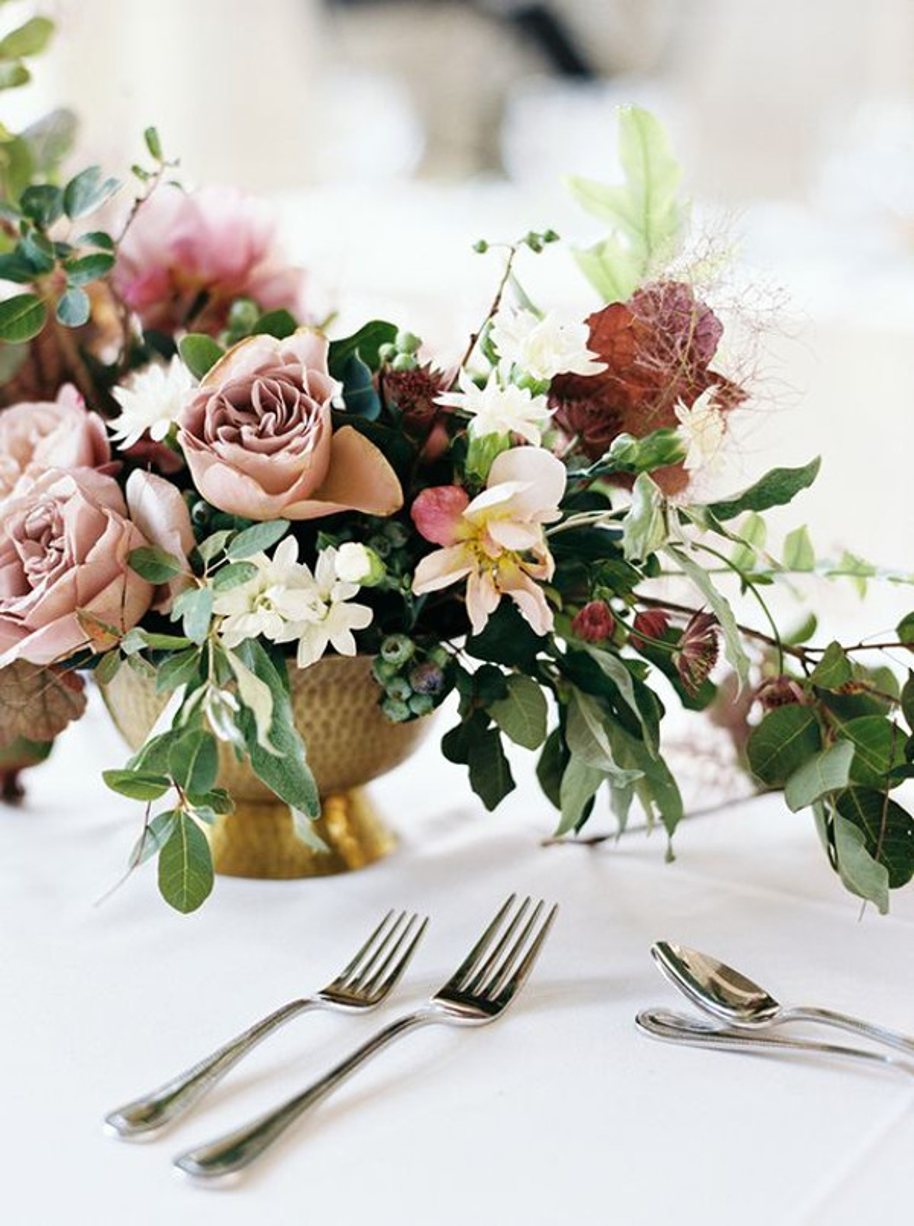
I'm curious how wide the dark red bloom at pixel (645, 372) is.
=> 8.3 centimetres
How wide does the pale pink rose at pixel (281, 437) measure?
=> 9.9 centimetres
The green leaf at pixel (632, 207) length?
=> 8.8 centimetres
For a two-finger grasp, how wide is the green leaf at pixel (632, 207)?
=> 5.1 centimetres
